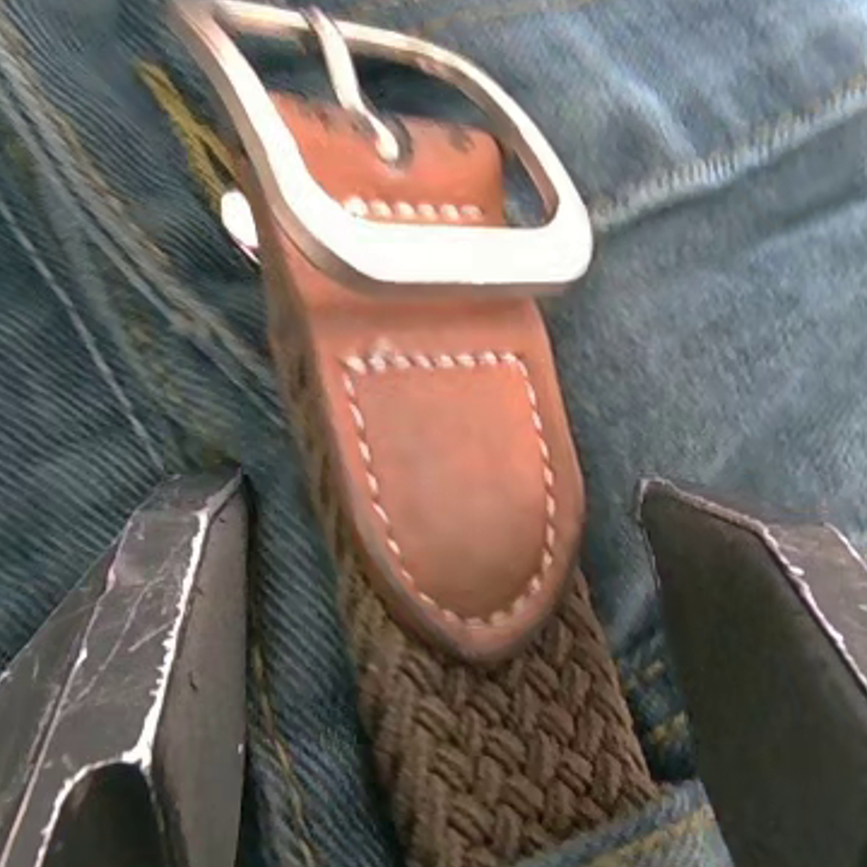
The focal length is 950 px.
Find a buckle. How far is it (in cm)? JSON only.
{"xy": [372, 254], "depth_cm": 9.3}
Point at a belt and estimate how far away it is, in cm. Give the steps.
Pixel: (413, 355)
Edge pixels: (354, 25), (573, 834)
Size in pixels = √((573 - 354)² + (834 - 25)²) = 838 px
Actual size ≈ 9.4 cm
Depth = focal length · actual size / size in pixels = 950 · 9.4 / 838 = 10.7 cm
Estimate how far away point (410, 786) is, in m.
0.088
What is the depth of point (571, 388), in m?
0.116
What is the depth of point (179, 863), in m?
0.064
